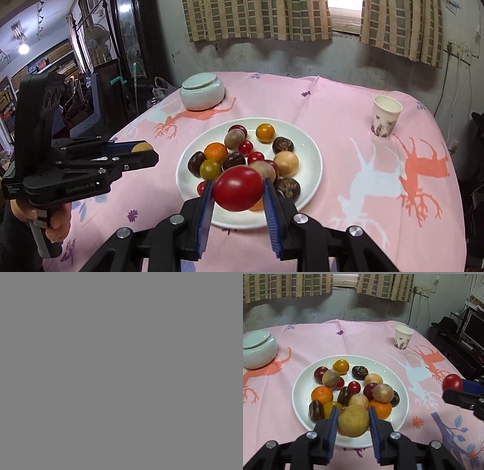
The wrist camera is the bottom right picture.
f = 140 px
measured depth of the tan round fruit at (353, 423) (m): 0.100
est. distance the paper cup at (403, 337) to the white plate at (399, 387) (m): 0.218
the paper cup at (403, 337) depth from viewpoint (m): 0.465
